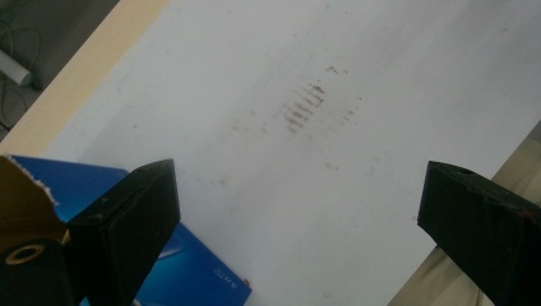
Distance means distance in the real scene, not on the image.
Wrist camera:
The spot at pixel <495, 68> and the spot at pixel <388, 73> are 13.5 cm apart.
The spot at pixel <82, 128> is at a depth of 41.0 cm.
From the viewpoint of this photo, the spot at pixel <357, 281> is 34.3 cm away.
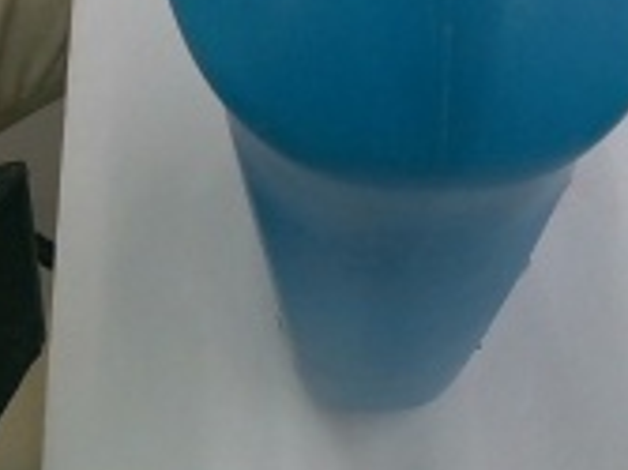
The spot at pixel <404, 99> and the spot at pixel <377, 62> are 0.4 cm apart.
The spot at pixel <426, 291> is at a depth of 10.8 cm.
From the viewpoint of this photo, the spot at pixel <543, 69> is 6.6 cm away.
